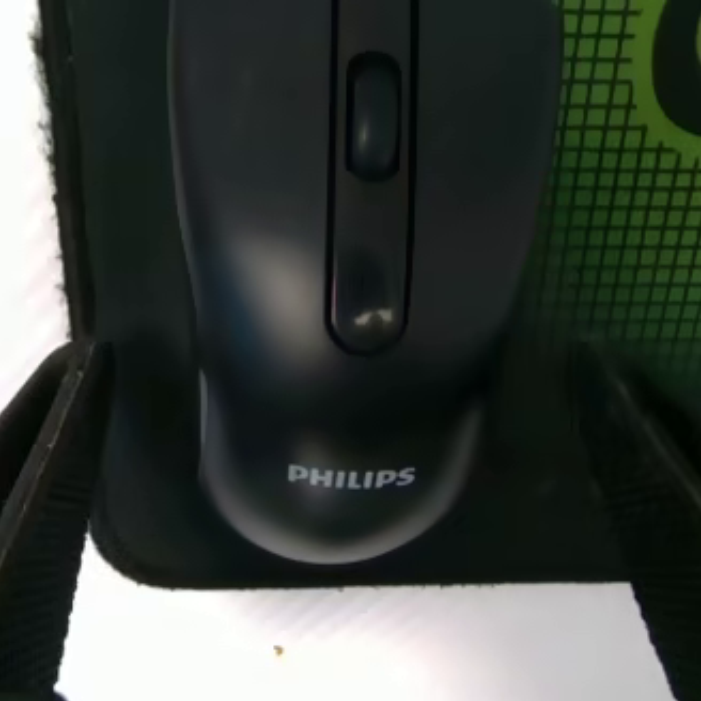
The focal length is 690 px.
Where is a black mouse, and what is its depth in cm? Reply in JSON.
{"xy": [364, 107], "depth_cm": 9.0}
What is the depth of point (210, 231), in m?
0.097
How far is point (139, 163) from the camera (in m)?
0.124
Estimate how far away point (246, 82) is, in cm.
9.0
